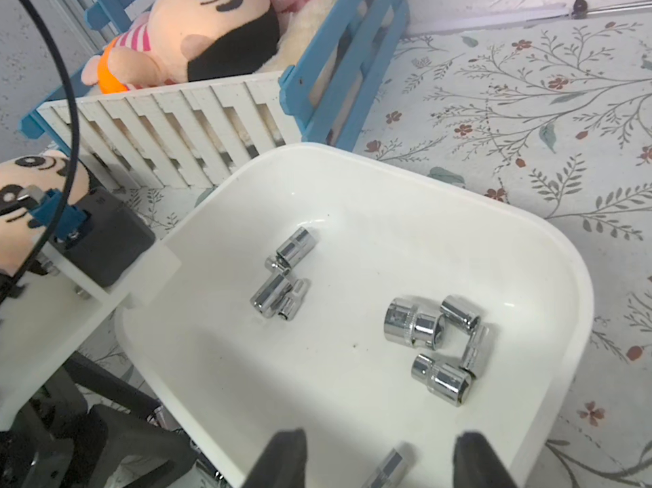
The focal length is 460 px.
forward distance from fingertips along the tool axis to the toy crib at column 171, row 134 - 323 millimetres
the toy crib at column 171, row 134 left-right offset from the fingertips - left: 184 millimetres
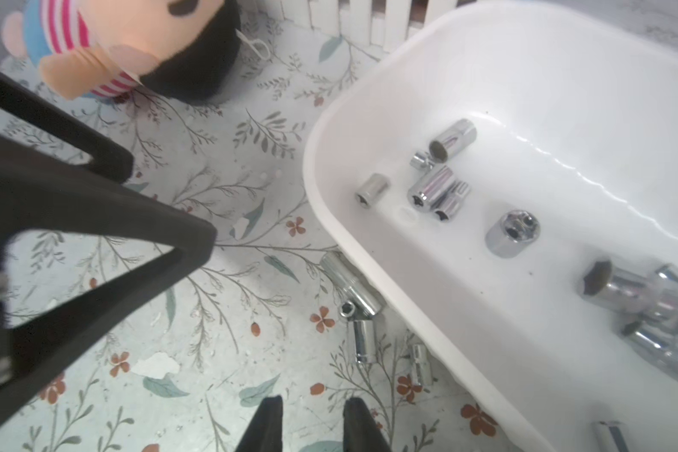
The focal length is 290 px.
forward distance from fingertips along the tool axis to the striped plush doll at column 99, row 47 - 197 millimetres
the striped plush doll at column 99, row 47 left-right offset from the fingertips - left: 164 millimetres
